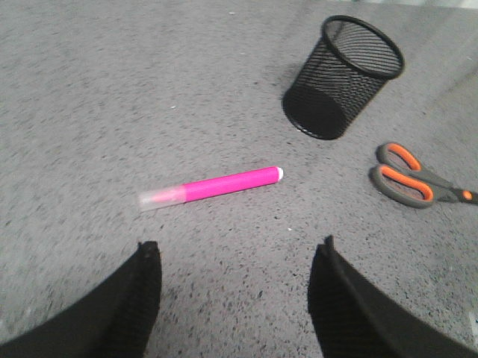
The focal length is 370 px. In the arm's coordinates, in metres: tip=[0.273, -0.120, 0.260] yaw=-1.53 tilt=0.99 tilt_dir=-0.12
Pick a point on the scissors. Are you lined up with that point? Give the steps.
Scissors: pixel (400, 177)
Where the gripper would land if it went straight down: (173, 347)
Gap right in the picture ≈ 0.218 m
Gap up in the picture ≈ 0.173 m
Picture right, in the arm's axes = (cos(yaw), sin(yaw)) = (cos(-1.53), sin(-1.53)) = (0.041, -0.999)
Picture up, in the arm's axes = (-sin(yaw), cos(yaw)) = (0.999, 0.041)
Move = gap right · picture right + gap up · picture up = 0.218 · (0.041, -0.999) + 0.173 · (0.999, 0.041) = (0.182, -0.211) m
New position = tip + move = (0.273, -0.120) + (0.182, -0.211) = (0.455, -0.331) m
Distance to move = √(0.182² + (-0.211)²) = 0.279 m
Lined up (within 0.02 m)? 0.279 ≥ 0.02, so no
